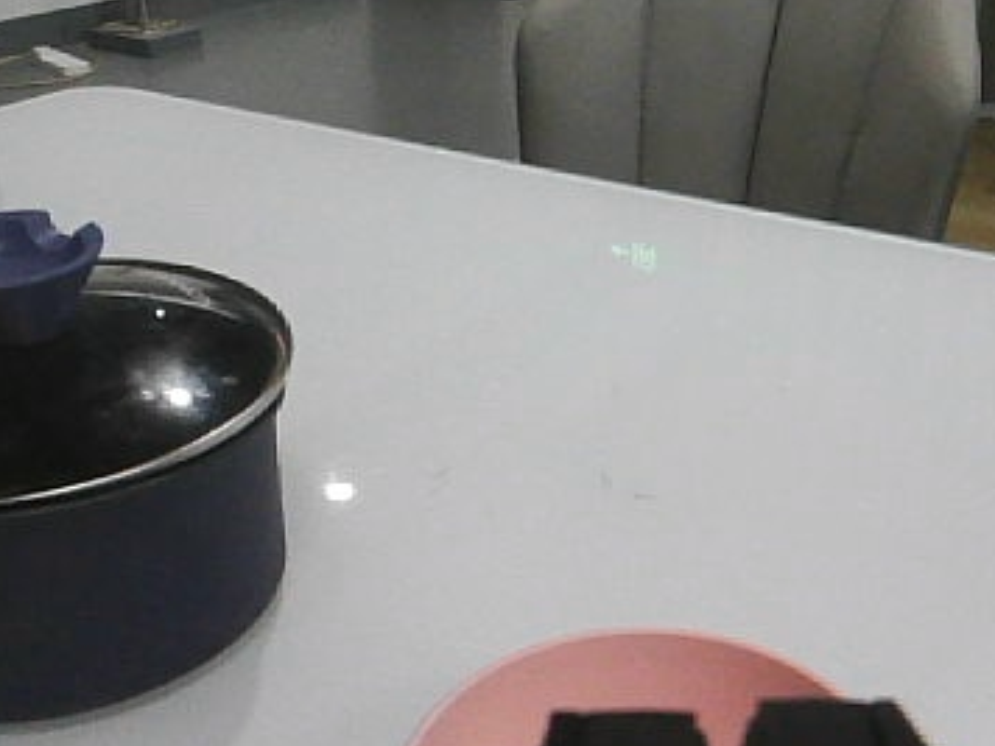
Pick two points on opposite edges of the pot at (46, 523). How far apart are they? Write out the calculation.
Actual size: about 17.2 cm
Edges: (48, 219), (48, 716)
Size in the image = 716 - 219 = 497 px
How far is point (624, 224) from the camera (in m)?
0.921
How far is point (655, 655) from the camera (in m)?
0.436
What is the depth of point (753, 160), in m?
1.476
